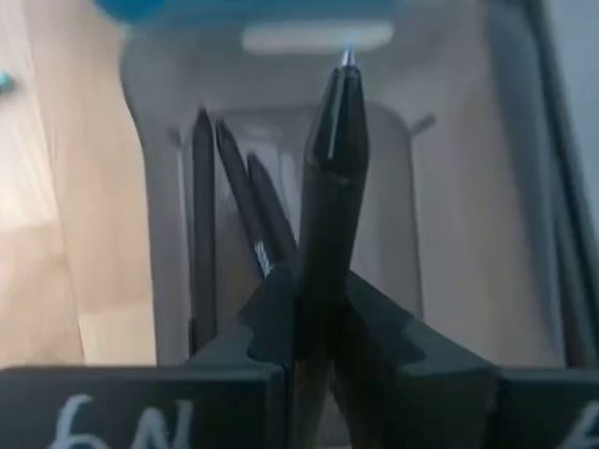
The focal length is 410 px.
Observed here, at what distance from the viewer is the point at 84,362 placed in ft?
0.608

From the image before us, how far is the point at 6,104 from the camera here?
183 millimetres

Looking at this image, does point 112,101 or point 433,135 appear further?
point 433,135

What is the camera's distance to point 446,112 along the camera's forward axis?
220 mm

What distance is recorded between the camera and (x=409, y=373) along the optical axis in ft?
0.184

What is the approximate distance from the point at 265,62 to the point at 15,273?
0.530ft

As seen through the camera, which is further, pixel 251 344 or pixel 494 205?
pixel 494 205

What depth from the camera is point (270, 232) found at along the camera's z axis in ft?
0.630

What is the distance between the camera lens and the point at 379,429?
0.064m

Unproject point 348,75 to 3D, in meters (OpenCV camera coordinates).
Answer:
(0.007, -0.023, 0.063)

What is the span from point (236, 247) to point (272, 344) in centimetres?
14.0

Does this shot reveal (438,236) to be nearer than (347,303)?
No

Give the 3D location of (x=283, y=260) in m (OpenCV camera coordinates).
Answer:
(-0.008, 0.016, 0.187)

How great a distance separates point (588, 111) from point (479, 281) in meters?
0.116

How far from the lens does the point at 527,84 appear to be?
21.7 centimetres

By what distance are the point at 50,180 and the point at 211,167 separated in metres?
0.079

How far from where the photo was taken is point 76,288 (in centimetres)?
18.6

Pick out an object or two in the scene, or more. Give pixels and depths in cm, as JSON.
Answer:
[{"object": "pen", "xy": [326, 187], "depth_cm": 6.6}]
